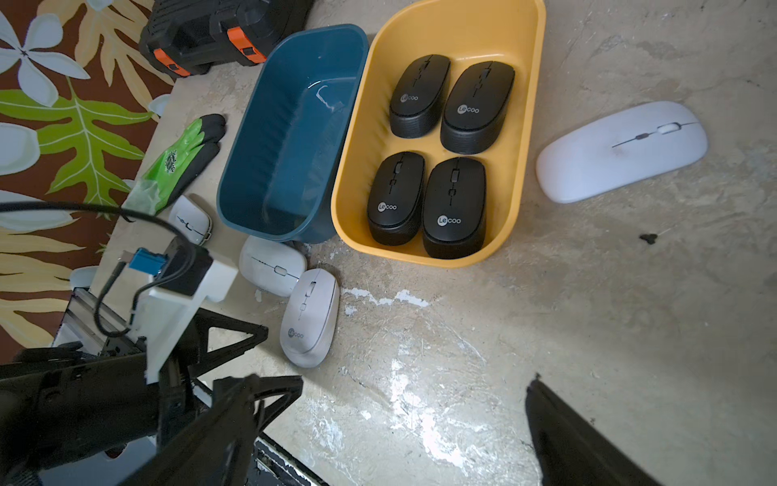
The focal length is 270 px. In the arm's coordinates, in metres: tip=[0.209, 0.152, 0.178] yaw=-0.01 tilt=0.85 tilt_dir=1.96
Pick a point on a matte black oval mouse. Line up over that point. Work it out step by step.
Matte black oval mouse: pixel (454, 201)
Where the gripper would land: (464, 358)
Error right in the picture ≈ 0.007 m (measured in the arm's xy plane; from this camera angle, the point appears left of the landing spot)
Error up in the picture ≈ 0.126 m
Picture right, in the arm's axes = (cos(yaw), sin(yaw)) = (cos(-0.01), sin(-0.01)) = (1.000, -0.010)
Picture up, in the arm's axes = (-sin(yaw), cos(yaw)) = (0.010, 1.000)
Move = error right × picture right + error up × picture up = 0.007 × (1.000, -0.010) + 0.126 × (0.010, 1.000) = (0.008, 0.126) m
Goal = tip + move = (0.209, 0.152) + (0.008, 0.126) = (0.217, 0.278) m
Distance to move = √(0.008² + 0.126²) = 0.126 m
Lined up to begin with (within 0.02 m)? 0.126 ≥ 0.02, so no
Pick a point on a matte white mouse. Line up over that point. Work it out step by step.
Matte white mouse: pixel (646, 140)
Where the gripper would land: (464, 358)
Error right in the picture ≈ 0.151 m
Error up in the picture ≈ 0.153 m
Picture right, in the arm's axes = (cos(yaw), sin(yaw)) = (cos(-0.01), sin(-0.01)) = (1.000, -0.010)
Picture up, in the arm's axes = (-sin(yaw), cos(yaw)) = (0.010, 1.000)
Move = error right × picture right + error up × picture up = 0.151 × (1.000, -0.010) + 0.153 × (0.010, 1.000) = (0.153, 0.151) m
Goal = tip + move = (0.209, 0.152) + (0.153, 0.151) = (0.362, 0.303) m
Distance to move = √(0.153² + 0.151²) = 0.215 m
Lined up to begin with (within 0.02 m)? 0.215 ≥ 0.02, so no
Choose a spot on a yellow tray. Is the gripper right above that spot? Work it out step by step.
Yellow tray: pixel (470, 31)
Where the gripper would land: (464, 358)
Error right in the picture ≈ 0.036 m
Error up in the picture ≈ 0.299 m
Picture right, in the arm's axes = (cos(yaw), sin(yaw)) = (cos(-0.01), sin(-0.01)) = (1.000, -0.010)
Picture up, in the arm's axes = (-sin(yaw), cos(yaw)) = (0.010, 1.000)
Move = error right × picture right + error up × picture up = 0.036 × (1.000, -0.010) + 0.299 × (0.010, 1.000) = (0.039, 0.299) m
Goal = tip + move = (0.209, 0.152) + (0.039, 0.299) = (0.248, 0.451) m
Distance to move = √(0.039² + 0.299²) = 0.302 m
Lined up (within 0.02 m)? 0.302 ≥ 0.02, so no
